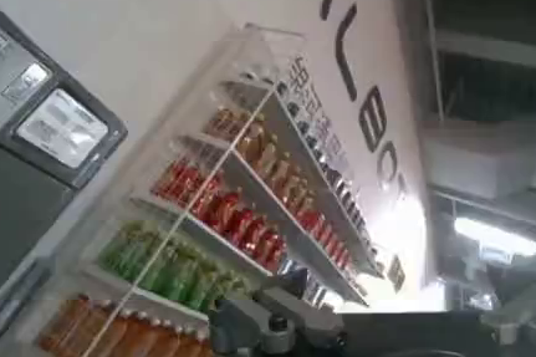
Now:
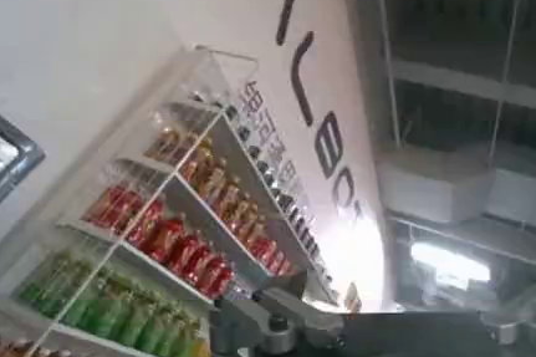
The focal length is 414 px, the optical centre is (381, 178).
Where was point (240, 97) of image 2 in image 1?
[288, 74]
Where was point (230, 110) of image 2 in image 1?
[281, 86]
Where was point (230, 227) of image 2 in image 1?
[282, 200]
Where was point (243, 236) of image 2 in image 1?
[294, 209]
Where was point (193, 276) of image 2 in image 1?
[250, 247]
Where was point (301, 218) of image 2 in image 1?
[348, 192]
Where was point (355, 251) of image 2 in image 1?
[398, 225]
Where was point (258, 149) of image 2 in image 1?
[306, 125]
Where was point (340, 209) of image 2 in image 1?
[384, 183]
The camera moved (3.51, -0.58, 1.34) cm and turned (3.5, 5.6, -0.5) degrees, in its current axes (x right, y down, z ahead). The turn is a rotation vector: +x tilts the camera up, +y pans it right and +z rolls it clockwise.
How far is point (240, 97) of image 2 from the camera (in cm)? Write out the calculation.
In image 1: (288, 74)
Lens distortion: small
Without the rotation = (288, 74) rotated by (-3.5, -5.6, 0.5) degrees = (247, 97)
Shift in x = 247 - 240 = 7 px, too small to triangulate
Estimated depth ~ 239.3 cm
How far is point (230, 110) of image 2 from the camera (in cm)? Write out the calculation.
In image 1: (281, 86)
Lens distortion: small
Without the rotation = (281, 86) rotated by (-3.5, -5.6, 0.5) degrees = (239, 109)
Shift in x = 239 - 230 = 9 px, too small to triangulate
Estimated depth ~ 177.4 cm
